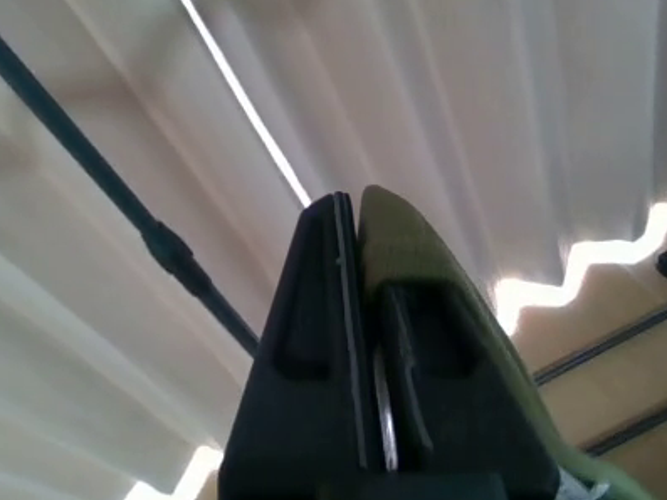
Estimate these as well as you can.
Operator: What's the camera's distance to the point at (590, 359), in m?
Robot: In this image, the depth of the point at (590, 359) is roughly 1.123 m.
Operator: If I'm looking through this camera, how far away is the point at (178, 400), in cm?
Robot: The depth of the point at (178, 400) is 109.3 cm.
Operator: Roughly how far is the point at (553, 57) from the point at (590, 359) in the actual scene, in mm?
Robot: Straight-line distance, the point at (553, 57) to the point at (590, 359): 611 mm.
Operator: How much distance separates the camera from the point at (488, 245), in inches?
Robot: The point at (488, 245) is at a depth of 43.7 in.
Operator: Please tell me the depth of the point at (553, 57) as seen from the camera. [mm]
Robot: The point at (553, 57) sits 835 mm from the camera.
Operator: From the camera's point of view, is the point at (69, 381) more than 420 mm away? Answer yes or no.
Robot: Yes.
